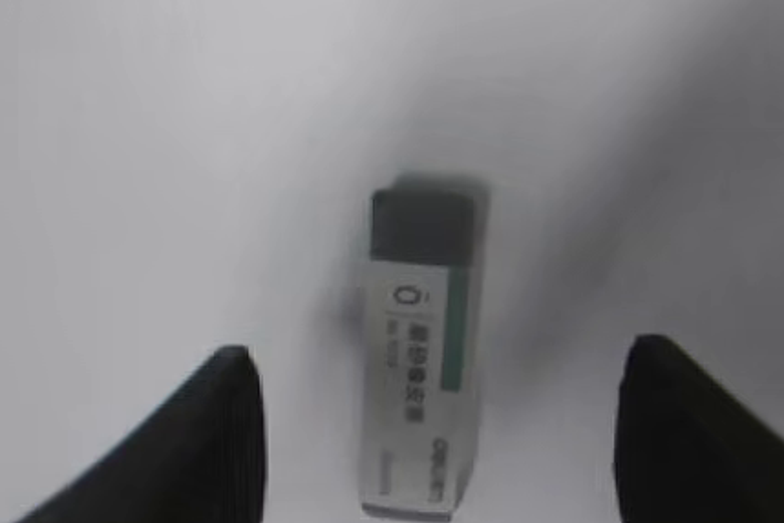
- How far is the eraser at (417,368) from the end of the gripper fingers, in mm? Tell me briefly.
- Distance from the claw tips to the eraser at (417,368) is estimated at 15 millimetres.
